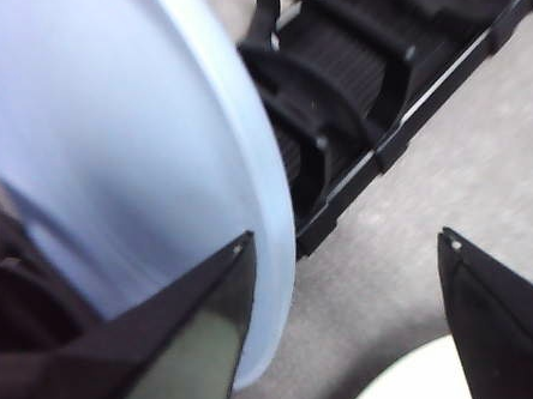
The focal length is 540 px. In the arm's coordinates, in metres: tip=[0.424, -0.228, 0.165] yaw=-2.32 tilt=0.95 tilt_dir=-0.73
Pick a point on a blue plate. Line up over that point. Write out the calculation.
Blue plate: at (88, 90)
Going straight down, the gripper lands at: (359, 374)
Offset right in the picture ≈ -0.104 m
Offset up in the picture ≈ 0.087 m
Picture right, in the arm's axes = (cos(yaw), sin(yaw)) = (cos(-2.32), sin(-2.32)) = (-0.681, -0.732)
Picture up, in the arm's axes = (-sin(yaw), cos(yaw)) = (0.732, -0.681)
Move = offset right × picture right + offset up × picture up = -0.104 × (-0.681, -0.732) + 0.087 × (0.732, -0.681) = (0.135, 0.017) m
Goal = tip + move = (0.424, -0.228) + (0.135, 0.017) = (0.559, -0.211) m
Distance to move = √(0.135² + 0.017²) = 0.136 m
Lined up before moving (within 0.02 m)? 0.136 ≥ 0.02, so no
